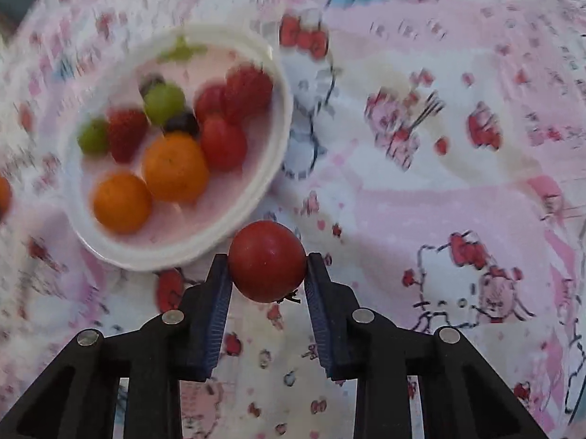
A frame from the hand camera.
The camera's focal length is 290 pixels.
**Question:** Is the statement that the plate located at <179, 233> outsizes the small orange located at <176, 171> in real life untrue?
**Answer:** no

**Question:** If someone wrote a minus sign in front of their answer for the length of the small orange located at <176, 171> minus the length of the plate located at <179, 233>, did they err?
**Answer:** no

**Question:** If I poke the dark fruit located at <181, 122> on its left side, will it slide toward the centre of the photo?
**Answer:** yes

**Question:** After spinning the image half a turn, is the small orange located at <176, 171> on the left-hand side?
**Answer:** no

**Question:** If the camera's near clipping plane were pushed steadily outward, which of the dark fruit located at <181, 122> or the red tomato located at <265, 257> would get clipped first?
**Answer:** the red tomato

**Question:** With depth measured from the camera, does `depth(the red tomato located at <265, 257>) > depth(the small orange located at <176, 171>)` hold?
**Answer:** no

